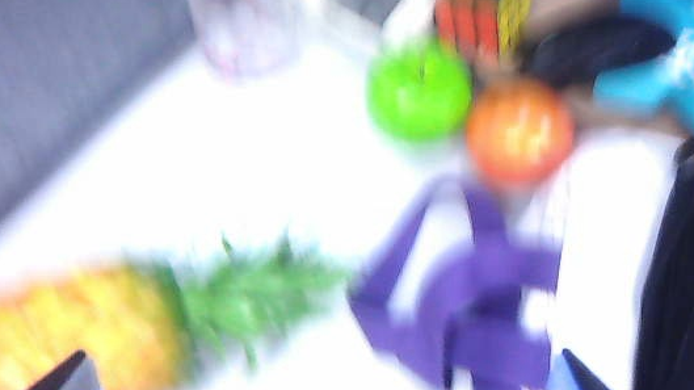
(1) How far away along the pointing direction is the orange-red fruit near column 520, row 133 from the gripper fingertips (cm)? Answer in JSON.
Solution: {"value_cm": 28.3}
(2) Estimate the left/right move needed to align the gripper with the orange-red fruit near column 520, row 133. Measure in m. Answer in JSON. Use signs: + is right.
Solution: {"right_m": 0.098}
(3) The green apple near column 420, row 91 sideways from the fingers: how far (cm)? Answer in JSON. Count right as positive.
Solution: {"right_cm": 3.1}
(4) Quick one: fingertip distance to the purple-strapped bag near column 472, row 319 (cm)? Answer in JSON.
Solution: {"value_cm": 27.3}
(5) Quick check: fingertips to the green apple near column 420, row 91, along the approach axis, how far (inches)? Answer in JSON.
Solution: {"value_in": 12.0}
